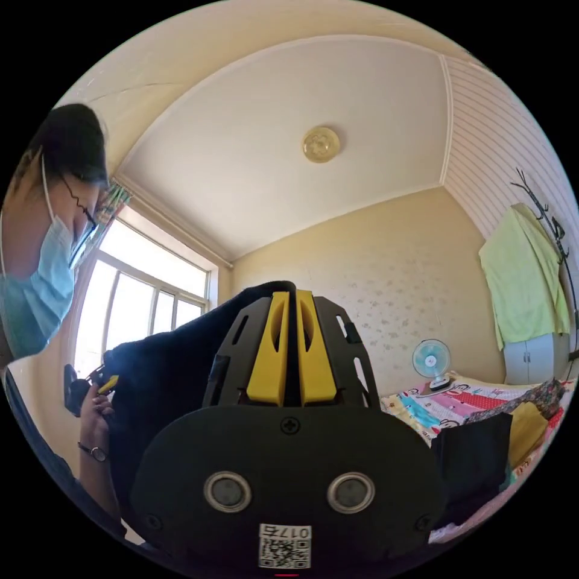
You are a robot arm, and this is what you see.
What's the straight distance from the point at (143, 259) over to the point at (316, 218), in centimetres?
Best guess: 229.3 centimetres.
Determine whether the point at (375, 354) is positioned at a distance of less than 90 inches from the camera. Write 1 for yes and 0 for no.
1
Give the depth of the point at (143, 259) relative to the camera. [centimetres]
Roughly 156.6 centimetres from the viewpoint.
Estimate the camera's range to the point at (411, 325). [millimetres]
Maybe 1507 millimetres.
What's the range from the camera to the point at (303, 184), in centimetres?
Estimated at 171.0 centimetres.
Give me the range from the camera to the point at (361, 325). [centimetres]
Somewhere near 174.7 centimetres.
